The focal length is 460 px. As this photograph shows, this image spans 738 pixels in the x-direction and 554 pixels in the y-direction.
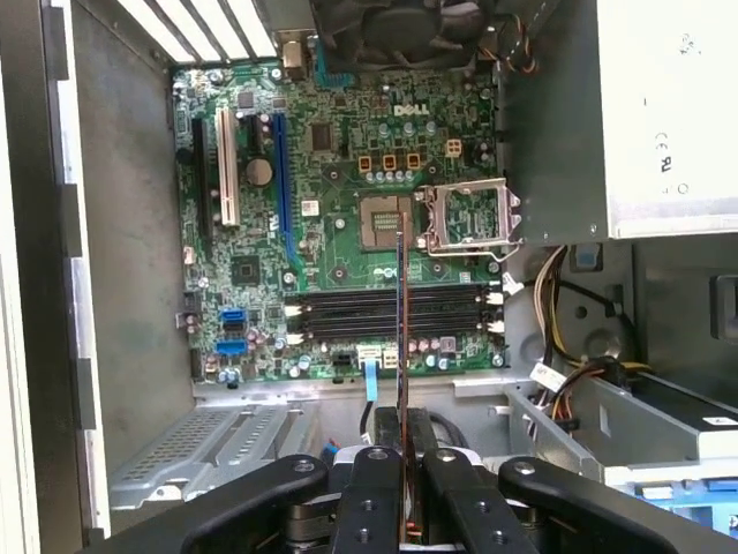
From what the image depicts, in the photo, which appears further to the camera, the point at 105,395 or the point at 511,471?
the point at 105,395

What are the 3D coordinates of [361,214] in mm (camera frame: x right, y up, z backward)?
(-6, 51, -347)

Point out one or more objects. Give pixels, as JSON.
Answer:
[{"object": "ram", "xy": [400, 335]}]

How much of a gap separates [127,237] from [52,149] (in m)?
0.092

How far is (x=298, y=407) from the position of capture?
1.146 feet

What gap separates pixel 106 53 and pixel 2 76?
0.304 feet

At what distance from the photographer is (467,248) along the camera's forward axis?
0.344 meters

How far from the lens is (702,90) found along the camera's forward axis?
0.670 ft

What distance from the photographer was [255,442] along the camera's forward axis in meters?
0.278

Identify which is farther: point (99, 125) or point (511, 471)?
point (99, 125)

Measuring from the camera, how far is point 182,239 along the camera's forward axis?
1.150ft

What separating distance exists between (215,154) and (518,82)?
227mm

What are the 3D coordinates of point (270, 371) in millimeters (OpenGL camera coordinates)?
(-77, -69, -355)

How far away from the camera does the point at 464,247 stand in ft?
1.091

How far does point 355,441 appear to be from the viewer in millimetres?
365

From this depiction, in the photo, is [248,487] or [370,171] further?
[370,171]

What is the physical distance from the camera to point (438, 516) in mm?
99

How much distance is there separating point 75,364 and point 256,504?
151mm
